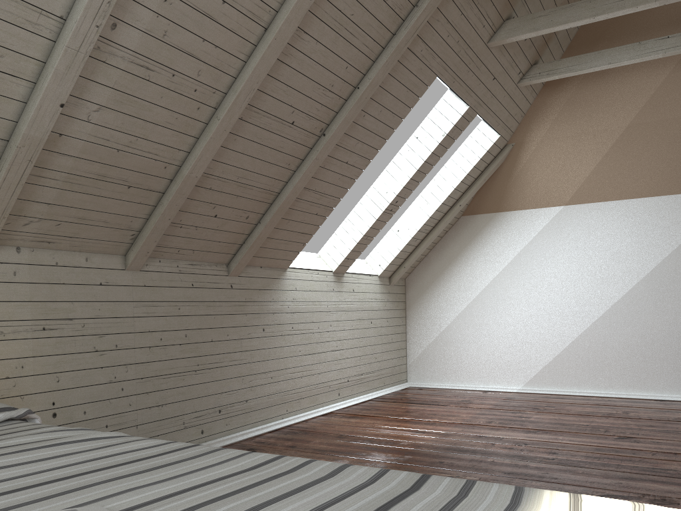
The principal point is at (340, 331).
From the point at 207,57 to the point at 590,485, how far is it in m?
1.89

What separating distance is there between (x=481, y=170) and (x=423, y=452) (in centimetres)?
221

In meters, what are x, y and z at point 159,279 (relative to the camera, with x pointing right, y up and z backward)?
(-0.75, 0.21, -2.42)

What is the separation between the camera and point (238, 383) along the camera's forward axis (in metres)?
2.85

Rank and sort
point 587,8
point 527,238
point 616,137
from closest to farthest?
1. point 587,8
2. point 616,137
3. point 527,238

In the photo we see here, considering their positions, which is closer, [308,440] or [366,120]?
[366,120]

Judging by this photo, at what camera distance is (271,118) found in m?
2.22

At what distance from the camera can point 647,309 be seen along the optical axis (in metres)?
3.77

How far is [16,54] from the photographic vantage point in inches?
57.1

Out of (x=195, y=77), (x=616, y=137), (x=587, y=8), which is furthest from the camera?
(x=616, y=137)

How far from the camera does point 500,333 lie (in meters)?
4.25

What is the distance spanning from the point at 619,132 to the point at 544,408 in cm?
174

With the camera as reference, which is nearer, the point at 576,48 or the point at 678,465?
the point at 678,465

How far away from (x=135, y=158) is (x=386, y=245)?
242cm

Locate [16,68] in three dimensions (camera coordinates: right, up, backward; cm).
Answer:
(-82, 66, -148)

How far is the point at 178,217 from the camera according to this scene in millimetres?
2301

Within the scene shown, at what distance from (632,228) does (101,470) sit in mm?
3910

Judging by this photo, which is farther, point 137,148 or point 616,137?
point 616,137

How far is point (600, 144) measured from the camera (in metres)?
3.65

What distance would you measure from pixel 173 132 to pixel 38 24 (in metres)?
0.57

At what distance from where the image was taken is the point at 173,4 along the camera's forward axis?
1618mm

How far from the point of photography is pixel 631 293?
381 cm

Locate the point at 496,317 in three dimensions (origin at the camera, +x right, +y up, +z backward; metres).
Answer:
(1.14, 0.11, -4.26)
